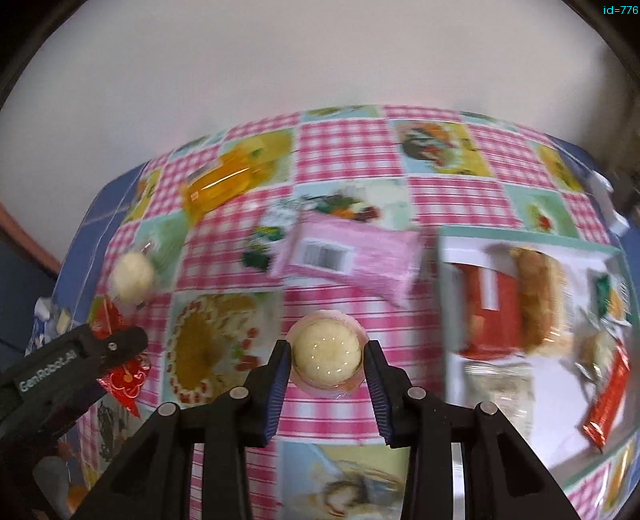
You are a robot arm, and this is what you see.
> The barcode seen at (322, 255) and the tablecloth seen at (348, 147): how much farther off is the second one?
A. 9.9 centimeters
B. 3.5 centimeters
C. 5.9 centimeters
A. 9.9 centimeters
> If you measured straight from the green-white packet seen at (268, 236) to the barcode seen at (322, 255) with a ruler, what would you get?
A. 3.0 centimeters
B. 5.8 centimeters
B. 5.8 centimeters
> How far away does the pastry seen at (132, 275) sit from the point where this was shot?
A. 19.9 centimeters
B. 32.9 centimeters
A. 19.9 centimeters
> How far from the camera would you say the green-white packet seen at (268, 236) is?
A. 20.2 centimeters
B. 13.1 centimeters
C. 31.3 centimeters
A. 20.2 centimeters
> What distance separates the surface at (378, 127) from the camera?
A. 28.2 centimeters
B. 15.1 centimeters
A. 28.2 centimeters
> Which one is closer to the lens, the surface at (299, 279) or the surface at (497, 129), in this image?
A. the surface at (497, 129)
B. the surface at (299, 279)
B. the surface at (299, 279)
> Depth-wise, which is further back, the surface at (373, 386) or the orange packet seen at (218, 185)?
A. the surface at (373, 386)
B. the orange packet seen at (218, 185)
B. the orange packet seen at (218, 185)
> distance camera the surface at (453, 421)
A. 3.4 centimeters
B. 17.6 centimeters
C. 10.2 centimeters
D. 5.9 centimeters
D. 5.9 centimeters
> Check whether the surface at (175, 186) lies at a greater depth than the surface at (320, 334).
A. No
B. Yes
B. Yes
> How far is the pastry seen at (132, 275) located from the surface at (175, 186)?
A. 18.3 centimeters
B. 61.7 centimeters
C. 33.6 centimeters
A. 18.3 centimeters
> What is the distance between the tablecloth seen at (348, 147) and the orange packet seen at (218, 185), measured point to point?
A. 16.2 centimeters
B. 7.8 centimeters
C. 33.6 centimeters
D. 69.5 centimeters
A. 16.2 centimeters
